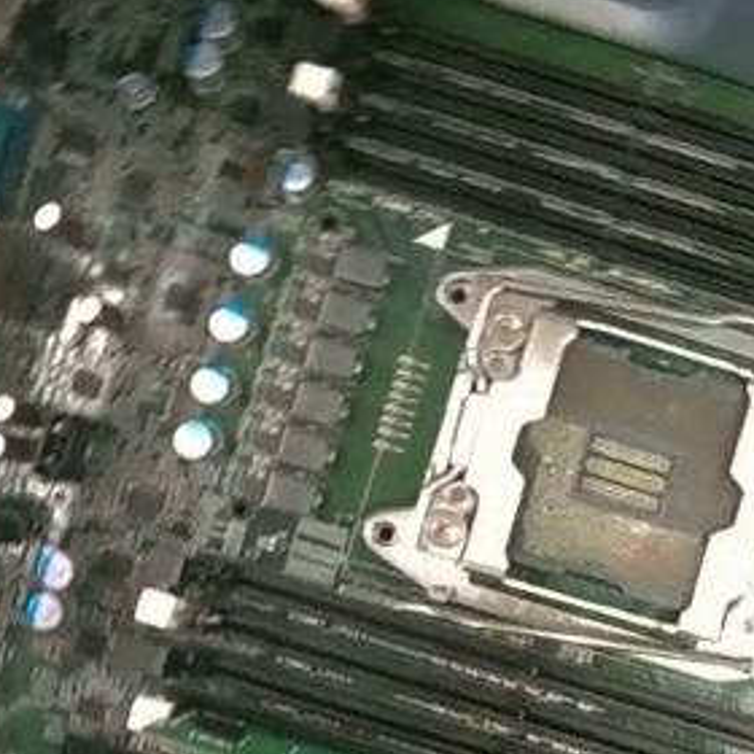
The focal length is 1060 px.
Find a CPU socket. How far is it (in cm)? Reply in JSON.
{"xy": [636, 448], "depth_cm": 23.6}
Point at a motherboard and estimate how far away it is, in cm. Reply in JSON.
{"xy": [510, 434], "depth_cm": 23.0}
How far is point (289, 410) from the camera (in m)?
0.24
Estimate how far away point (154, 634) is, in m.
0.23
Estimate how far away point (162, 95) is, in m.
0.24
